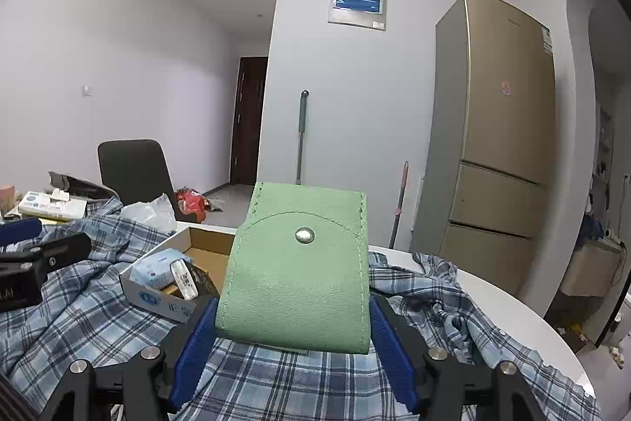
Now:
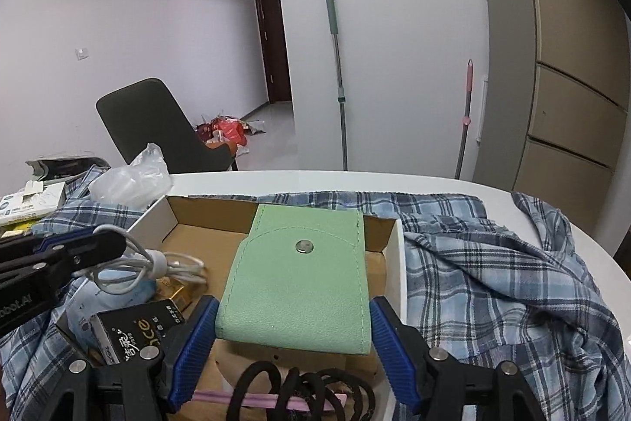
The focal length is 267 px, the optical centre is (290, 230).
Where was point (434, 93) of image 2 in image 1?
[376, 189]
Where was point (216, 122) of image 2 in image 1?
[182, 192]
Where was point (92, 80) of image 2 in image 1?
[88, 120]
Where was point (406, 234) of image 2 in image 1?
hidden
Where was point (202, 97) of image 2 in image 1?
[176, 166]
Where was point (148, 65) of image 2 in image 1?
[140, 124]
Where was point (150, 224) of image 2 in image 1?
[175, 243]
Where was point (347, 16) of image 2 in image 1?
[315, 118]
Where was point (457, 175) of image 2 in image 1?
hidden
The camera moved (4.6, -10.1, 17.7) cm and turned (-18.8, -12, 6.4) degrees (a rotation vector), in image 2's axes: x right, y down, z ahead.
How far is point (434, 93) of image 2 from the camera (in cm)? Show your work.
Same point in image 1: (376, 189)
Lens distortion: too large to triangulate
Depth: about 96.6 cm
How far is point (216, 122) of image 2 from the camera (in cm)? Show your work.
Same point in image 1: (182, 192)
Lens distortion: too large to triangulate
Depth: about 223.8 cm
